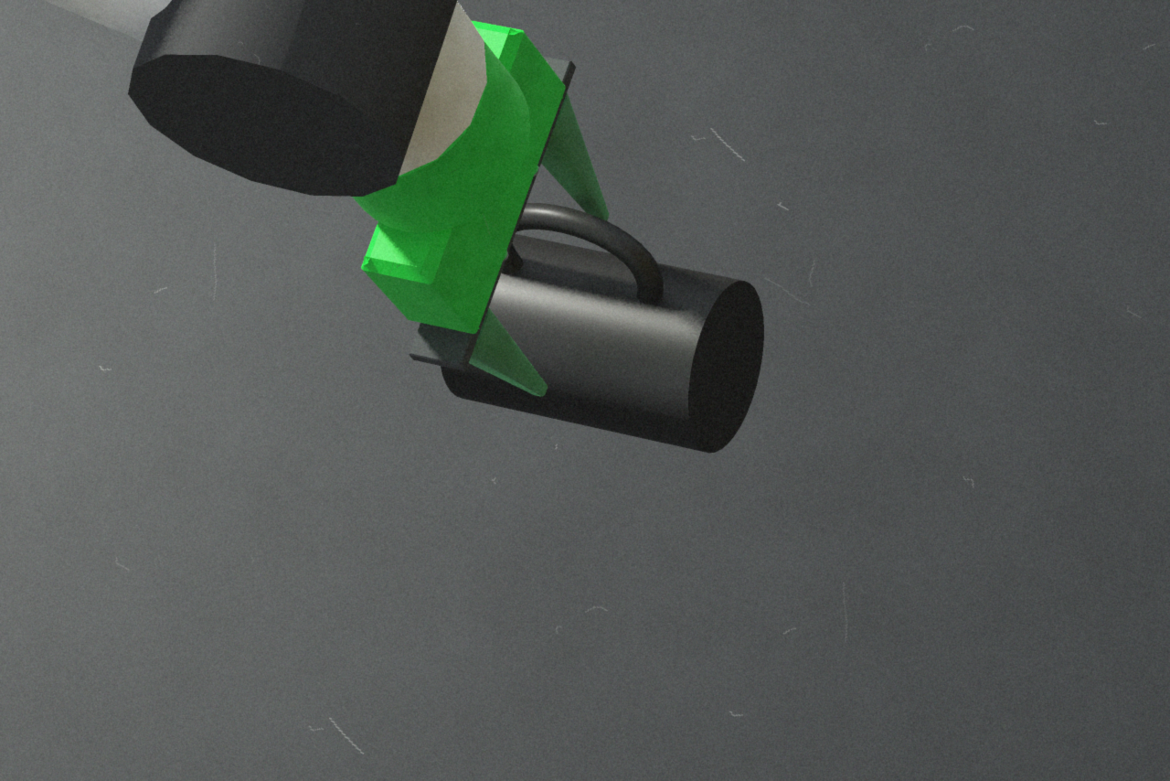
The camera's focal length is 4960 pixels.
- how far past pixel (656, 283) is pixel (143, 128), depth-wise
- 0.37 meters
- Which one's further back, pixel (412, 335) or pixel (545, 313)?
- pixel (412, 335)
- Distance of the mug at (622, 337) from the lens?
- 1.85 meters
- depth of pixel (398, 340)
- 2.17 meters
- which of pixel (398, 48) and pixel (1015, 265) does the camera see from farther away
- pixel (1015, 265)
